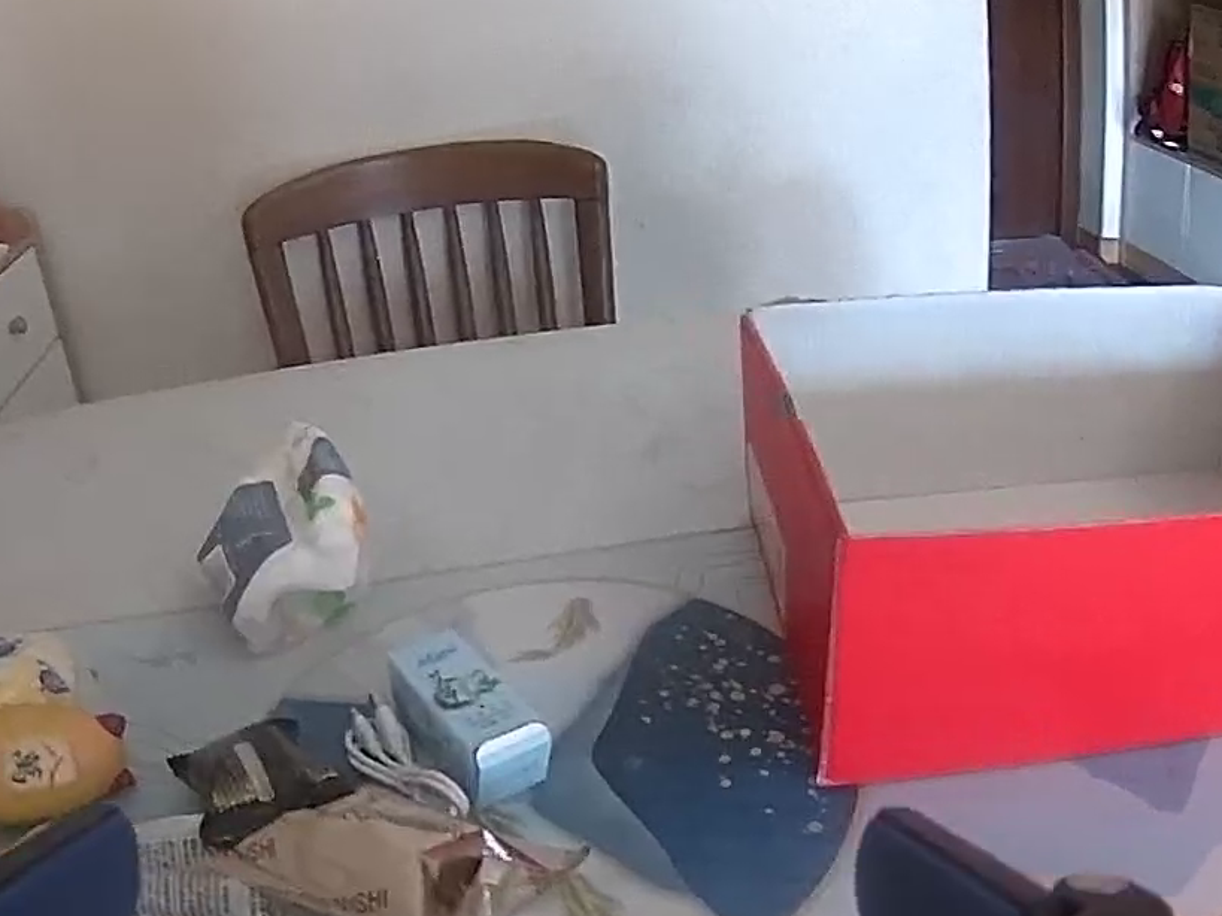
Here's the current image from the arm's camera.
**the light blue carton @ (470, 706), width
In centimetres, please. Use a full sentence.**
From the image, the width of the light blue carton @ (470, 706) is estimated at 4.6 cm.

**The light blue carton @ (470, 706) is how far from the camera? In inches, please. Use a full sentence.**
Measured from the camera, the light blue carton @ (470, 706) is 16.1 in away.

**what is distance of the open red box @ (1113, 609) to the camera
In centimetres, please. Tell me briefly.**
The depth of the open red box @ (1113, 609) is 33.8 cm.

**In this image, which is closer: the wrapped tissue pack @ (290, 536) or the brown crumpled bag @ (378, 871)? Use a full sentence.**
Depth-wise, of the wrapped tissue pack @ (290, 536) and the brown crumpled bag @ (378, 871), the nearer is the brown crumpled bag.

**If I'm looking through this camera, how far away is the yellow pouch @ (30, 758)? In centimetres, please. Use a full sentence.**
Seen from the camera, the yellow pouch @ (30, 758) lies at a depth of 39.7 cm.

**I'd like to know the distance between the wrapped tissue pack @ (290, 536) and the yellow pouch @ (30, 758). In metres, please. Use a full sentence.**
The vector from the wrapped tissue pack @ (290, 536) to the yellow pouch @ (30, 758) has a length of 0.152 m.

